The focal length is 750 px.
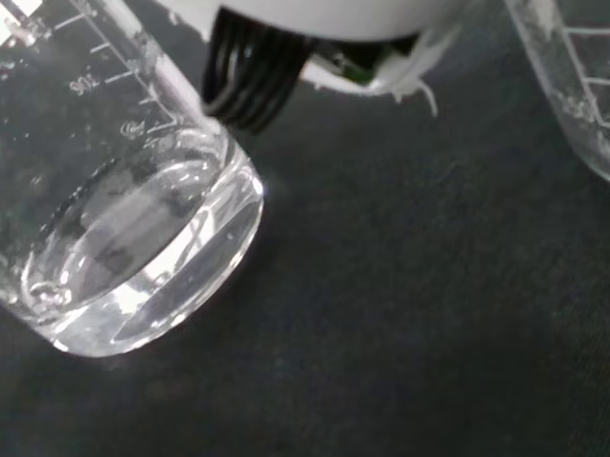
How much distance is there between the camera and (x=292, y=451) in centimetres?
12.5

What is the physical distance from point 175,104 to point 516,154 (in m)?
0.075

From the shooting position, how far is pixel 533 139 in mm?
149

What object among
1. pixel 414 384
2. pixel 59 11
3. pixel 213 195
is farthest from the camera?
pixel 213 195

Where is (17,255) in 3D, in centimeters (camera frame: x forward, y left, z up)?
(16.0, 6.0, -0.6)

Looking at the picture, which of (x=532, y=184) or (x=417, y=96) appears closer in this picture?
(x=532, y=184)

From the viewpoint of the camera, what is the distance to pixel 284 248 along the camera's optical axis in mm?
166

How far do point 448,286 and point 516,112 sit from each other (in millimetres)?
47

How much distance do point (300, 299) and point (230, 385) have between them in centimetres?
2.2

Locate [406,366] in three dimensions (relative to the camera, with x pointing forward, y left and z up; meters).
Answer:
(0.125, -0.017, -0.023)

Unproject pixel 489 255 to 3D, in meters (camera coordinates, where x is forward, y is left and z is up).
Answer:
(0.132, -0.033, -0.005)

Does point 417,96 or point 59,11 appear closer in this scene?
point 59,11

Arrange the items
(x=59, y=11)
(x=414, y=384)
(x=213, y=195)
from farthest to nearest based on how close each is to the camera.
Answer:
(x=213, y=195) > (x=59, y=11) > (x=414, y=384)

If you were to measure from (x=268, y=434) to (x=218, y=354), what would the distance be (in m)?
0.027

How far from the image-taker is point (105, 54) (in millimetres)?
157

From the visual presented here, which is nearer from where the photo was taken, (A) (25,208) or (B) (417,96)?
(A) (25,208)

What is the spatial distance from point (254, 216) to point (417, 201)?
42 millimetres

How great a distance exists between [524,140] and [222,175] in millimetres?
68

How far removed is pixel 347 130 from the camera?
0.188 metres

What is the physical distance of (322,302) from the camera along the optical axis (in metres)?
0.147

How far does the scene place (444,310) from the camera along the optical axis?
0.423 feet

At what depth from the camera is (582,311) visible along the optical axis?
11.4 centimetres

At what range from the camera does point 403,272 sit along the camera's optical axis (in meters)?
0.141
